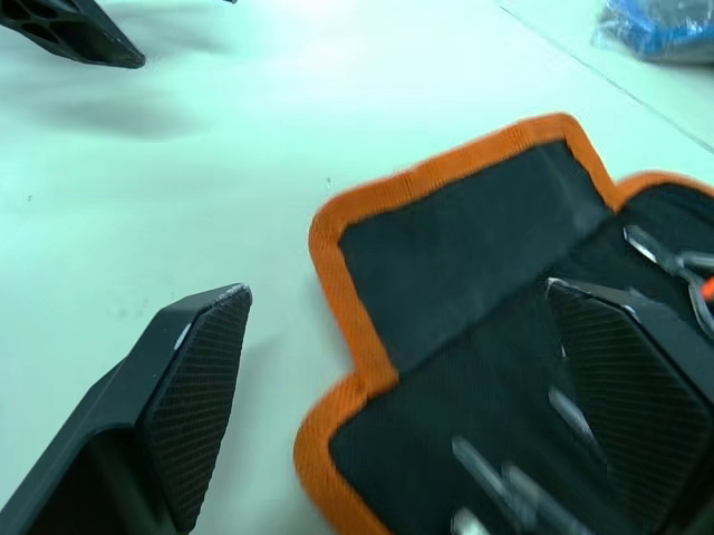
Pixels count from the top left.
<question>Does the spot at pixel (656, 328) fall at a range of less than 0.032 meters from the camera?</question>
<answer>No</answer>
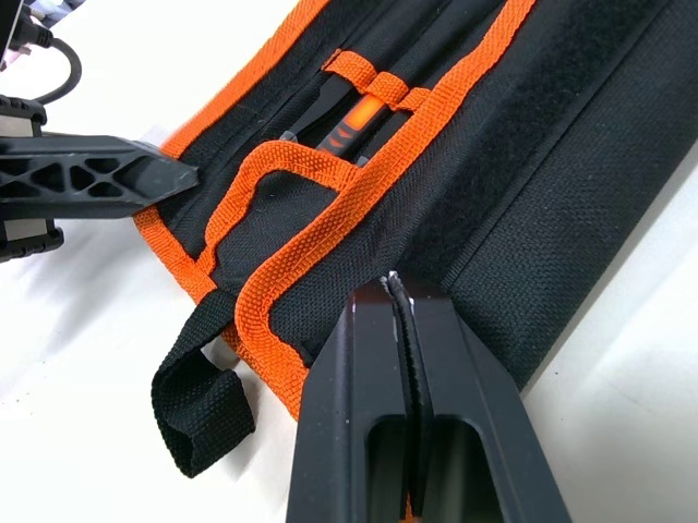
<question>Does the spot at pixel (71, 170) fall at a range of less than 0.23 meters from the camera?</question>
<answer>Yes</answer>
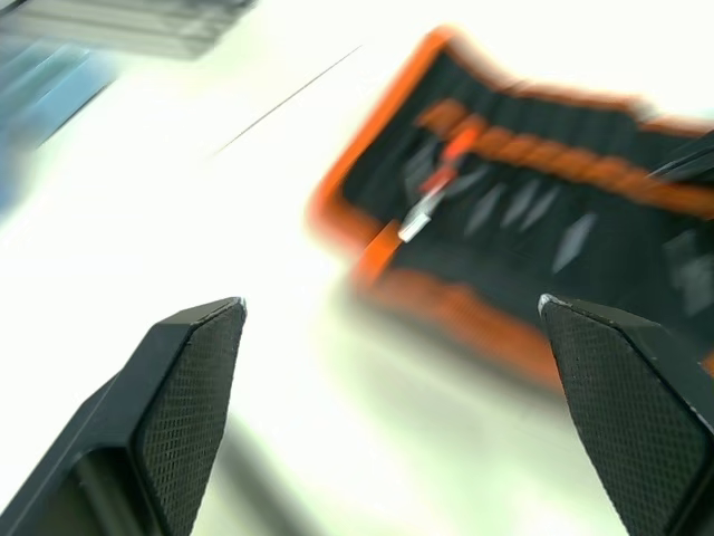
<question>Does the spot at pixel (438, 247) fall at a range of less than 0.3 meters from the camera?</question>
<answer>Yes</answer>
